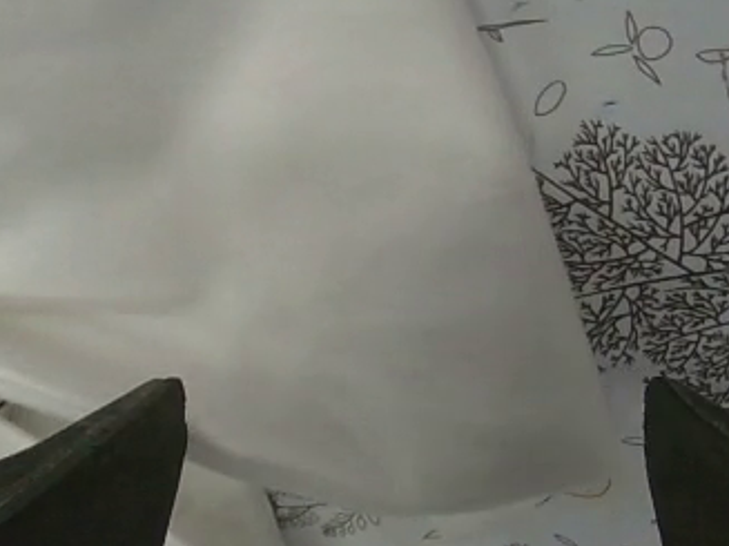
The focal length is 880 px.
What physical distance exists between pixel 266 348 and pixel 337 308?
0.017 metres

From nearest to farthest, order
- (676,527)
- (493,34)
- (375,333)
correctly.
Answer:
(676,527)
(493,34)
(375,333)

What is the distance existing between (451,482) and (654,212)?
0.071m

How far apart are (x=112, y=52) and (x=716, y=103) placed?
10.9cm

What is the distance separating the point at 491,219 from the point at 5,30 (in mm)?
95

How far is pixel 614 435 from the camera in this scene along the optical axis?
181 mm

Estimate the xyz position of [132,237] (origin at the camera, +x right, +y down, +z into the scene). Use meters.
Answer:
(-0.045, -0.007, 0.174)

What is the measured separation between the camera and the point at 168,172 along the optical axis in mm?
171

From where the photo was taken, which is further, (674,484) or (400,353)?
(400,353)

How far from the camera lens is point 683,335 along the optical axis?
16.7 centimetres

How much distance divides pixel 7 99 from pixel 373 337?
8.2 centimetres

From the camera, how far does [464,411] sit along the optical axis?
0.587 feet

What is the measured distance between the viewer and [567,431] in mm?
180

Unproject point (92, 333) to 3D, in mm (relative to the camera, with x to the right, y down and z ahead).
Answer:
(-54, 12, 178)

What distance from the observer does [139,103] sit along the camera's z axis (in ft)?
0.552

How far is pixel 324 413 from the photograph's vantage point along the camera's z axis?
182 millimetres

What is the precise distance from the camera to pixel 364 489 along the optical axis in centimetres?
18.7

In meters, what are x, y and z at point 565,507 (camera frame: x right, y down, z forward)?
(0.045, 0.052, 0.191)

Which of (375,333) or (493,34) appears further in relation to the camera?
(375,333)

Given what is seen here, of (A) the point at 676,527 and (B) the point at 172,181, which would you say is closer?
(A) the point at 676,527

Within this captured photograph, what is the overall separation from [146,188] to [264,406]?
1.96 inches

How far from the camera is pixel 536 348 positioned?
0.564 ft

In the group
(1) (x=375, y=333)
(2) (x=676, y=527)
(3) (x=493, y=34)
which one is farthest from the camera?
(1) (x=375, y=333)
